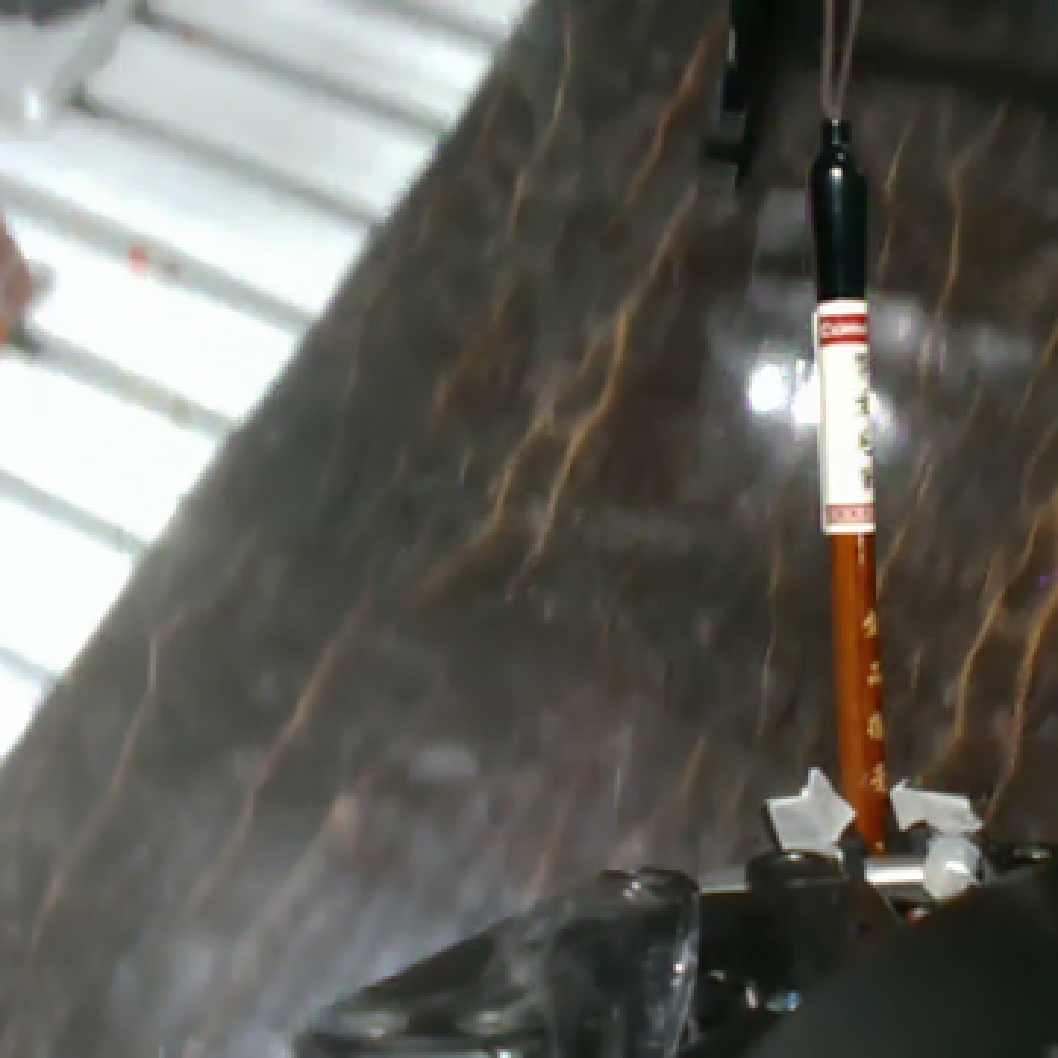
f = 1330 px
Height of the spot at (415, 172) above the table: 0 centimeters.
